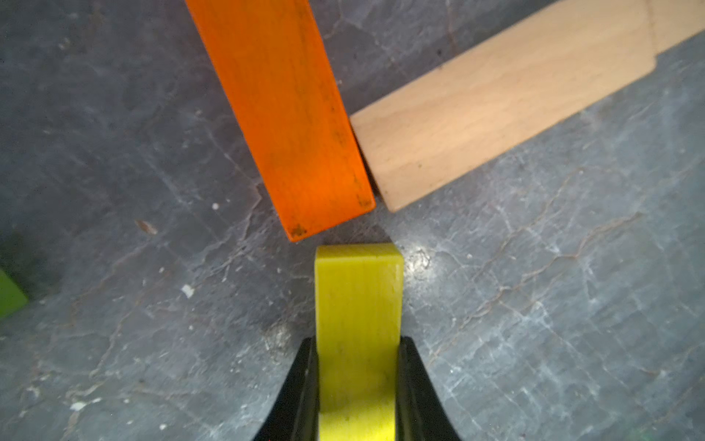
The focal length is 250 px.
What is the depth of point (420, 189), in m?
0.075
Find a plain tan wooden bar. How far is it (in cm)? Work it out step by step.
Location: (496, 106)
Edges: (483, 42), (534, 135)
Size in the image = sqrt((534 - 483)**2 + (135 - 42)**2) = 106 px
True size ~ 3.0 cm
Depth = focal length * true size / size in the image = 250 * 3.0 / 106 = 7.1 cm
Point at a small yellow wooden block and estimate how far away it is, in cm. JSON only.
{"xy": [358, 297], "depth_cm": 7.7}
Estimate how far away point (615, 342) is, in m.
0.111
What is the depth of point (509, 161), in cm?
9.0
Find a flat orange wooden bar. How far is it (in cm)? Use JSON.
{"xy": [282, 114], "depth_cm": 6.7}
